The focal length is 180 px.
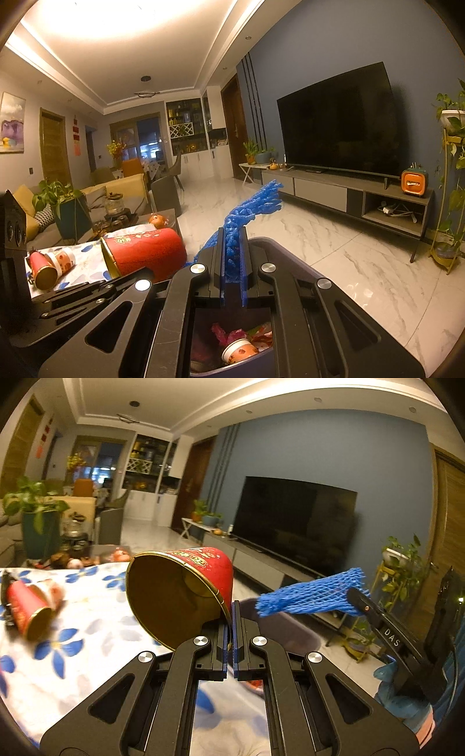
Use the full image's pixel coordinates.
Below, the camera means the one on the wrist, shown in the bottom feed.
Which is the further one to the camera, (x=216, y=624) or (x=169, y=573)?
(x=169, y=573)

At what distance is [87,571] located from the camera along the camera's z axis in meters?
0.34

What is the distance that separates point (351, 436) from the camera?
3.853 feet

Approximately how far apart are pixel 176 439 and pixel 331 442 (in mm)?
3855

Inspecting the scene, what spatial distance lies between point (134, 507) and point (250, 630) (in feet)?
16.07

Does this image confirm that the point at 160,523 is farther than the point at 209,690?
Yes

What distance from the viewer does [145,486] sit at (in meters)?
4.01

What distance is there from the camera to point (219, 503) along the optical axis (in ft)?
9.24

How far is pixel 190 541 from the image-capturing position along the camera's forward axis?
3209mm

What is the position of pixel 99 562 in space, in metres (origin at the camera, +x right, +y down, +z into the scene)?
(-0.573, -0.005, 0.614)

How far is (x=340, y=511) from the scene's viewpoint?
4.233 feet

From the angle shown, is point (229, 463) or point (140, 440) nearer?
point (229, 463)

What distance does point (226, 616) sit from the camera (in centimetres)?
9.3

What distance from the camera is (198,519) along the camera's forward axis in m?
2.74

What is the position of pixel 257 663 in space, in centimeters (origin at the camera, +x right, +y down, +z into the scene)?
(1.2, 4.4, 7.0)

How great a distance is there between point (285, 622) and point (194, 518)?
2.63 metres

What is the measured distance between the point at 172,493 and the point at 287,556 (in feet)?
11.66
